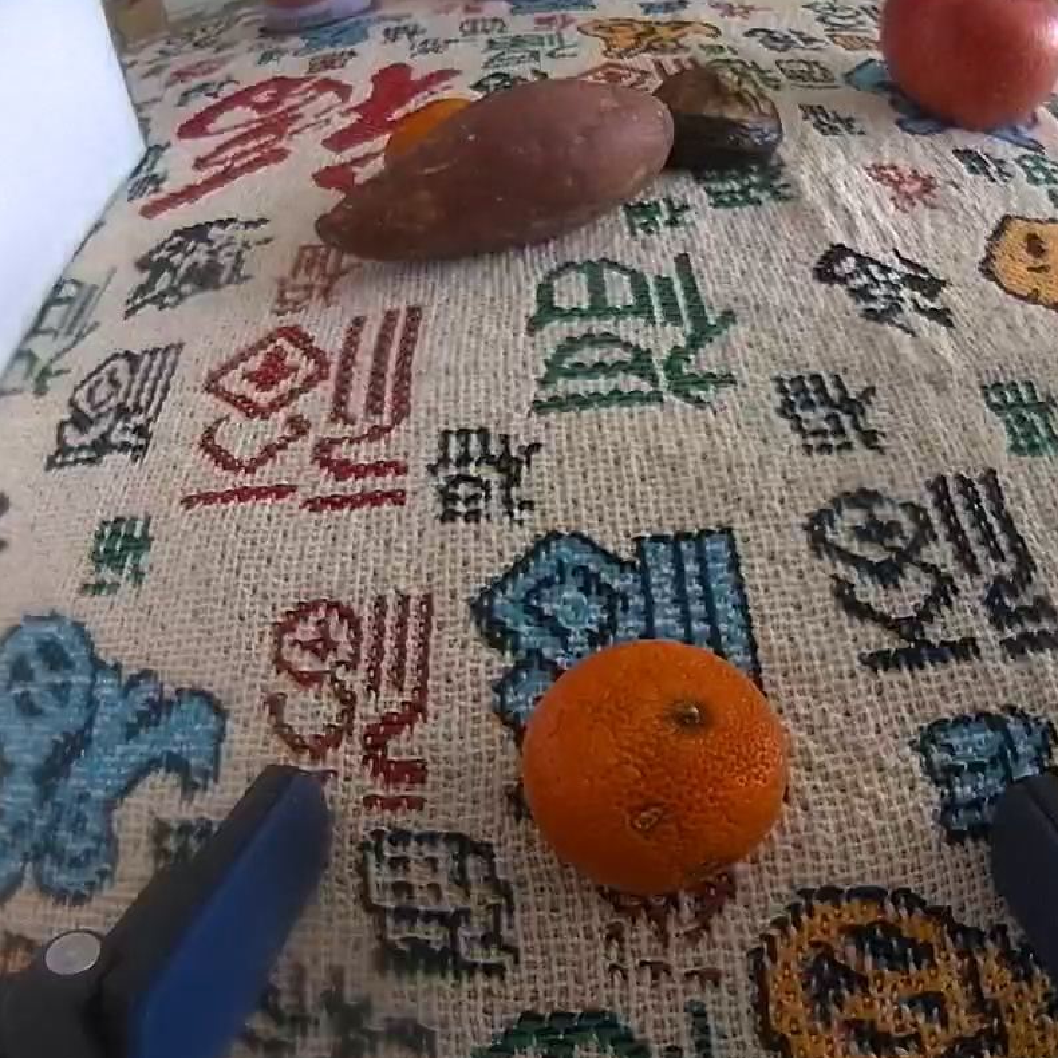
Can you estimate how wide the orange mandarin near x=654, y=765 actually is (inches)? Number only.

1.3

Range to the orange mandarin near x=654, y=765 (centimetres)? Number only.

9.3

